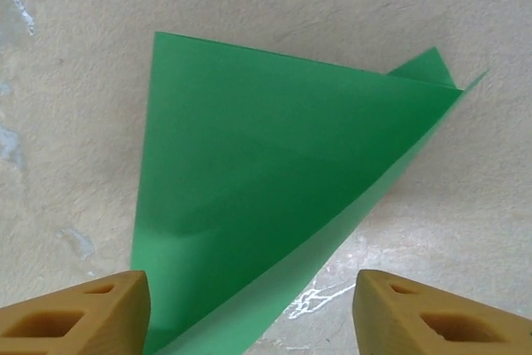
The distance from the camera to the green paper at pixel (x=272, y=150) is 0.114 m.
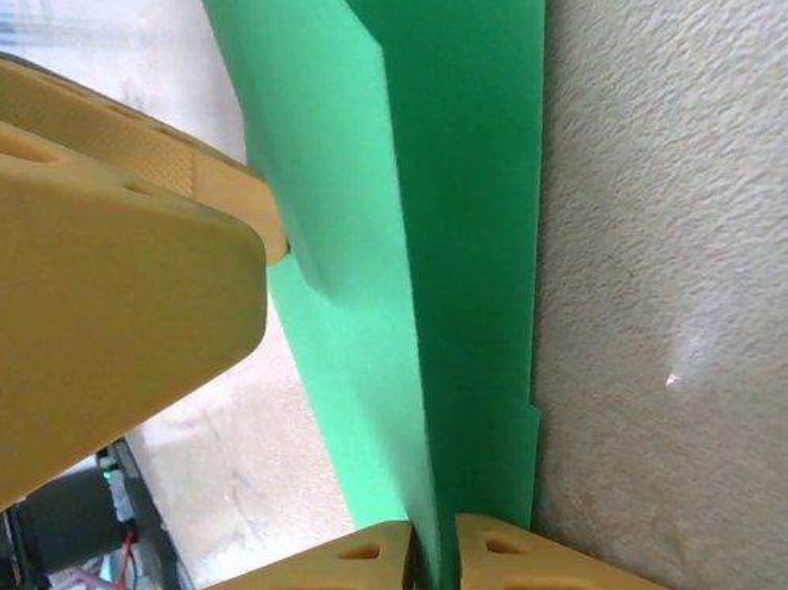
The distance from the camera to the green paper at pixel (x=384, y=66) is 0.072 m.
